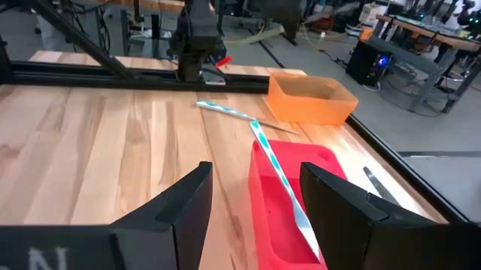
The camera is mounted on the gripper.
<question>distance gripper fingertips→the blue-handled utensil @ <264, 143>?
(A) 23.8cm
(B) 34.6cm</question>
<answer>A</answer>
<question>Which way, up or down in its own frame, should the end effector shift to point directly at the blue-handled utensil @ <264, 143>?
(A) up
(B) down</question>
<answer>B</answer>
